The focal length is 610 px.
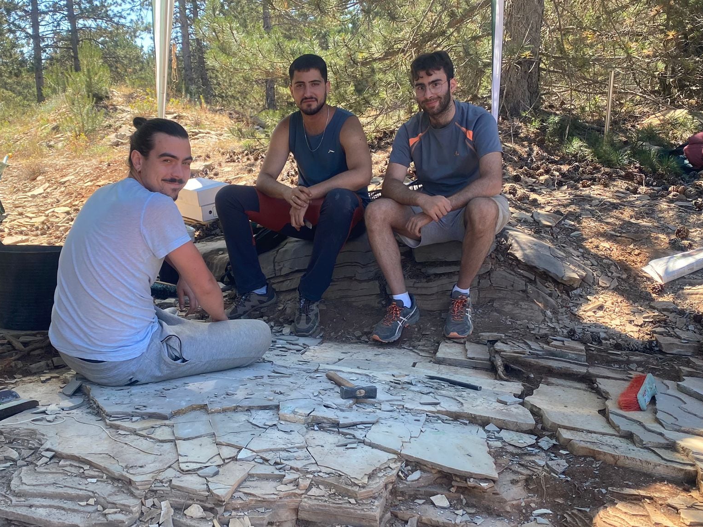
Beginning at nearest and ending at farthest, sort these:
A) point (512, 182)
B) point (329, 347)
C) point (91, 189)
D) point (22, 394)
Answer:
point (22, 394), point (329, 347), point (512, 182), point (91, 189)

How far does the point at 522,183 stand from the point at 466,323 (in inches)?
97.4

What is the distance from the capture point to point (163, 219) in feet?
8.33

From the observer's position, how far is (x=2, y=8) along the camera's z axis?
18715mm

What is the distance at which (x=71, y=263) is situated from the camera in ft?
8.50

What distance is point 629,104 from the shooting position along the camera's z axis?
291 inches

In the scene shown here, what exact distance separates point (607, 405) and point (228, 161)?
6.10 m

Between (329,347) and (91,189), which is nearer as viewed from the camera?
(329,347)

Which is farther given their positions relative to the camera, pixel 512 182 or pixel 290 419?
pixel 512 182

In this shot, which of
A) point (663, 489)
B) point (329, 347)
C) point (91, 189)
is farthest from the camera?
point (91, 189)

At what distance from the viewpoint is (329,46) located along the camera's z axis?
19.8 feet

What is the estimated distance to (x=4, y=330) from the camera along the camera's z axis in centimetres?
363

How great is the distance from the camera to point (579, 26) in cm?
636

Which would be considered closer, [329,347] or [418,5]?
[329,347]

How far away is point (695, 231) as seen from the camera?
472cm

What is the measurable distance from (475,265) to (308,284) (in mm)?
990

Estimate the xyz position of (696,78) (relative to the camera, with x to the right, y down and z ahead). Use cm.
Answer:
(397, -213, 722)

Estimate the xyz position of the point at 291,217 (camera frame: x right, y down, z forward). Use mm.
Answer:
(-364, -278, 3689)

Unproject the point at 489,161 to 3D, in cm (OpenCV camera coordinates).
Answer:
(81, -59, 360)

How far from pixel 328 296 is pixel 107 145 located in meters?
7.64

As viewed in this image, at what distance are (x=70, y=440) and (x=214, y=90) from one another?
16.6 meters

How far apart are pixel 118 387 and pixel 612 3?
6.50 metres

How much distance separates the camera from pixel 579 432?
258cm
